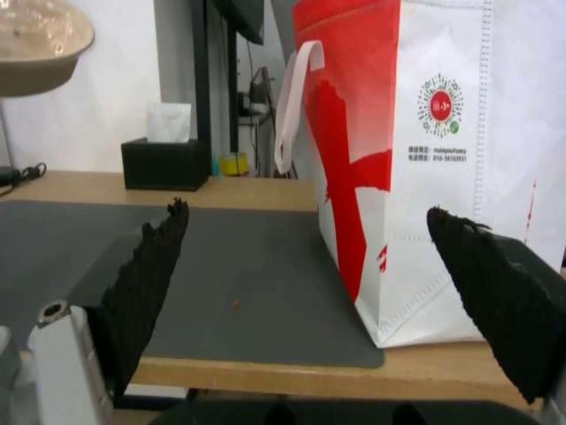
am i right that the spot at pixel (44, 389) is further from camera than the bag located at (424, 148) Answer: No.
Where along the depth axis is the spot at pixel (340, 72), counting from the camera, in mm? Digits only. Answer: 311
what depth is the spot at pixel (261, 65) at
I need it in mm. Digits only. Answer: 2792
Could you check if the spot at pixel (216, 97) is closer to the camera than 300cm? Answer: Yes.
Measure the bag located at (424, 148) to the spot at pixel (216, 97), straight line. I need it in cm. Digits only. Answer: 114.1
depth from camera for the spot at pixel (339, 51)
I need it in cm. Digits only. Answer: 30.9
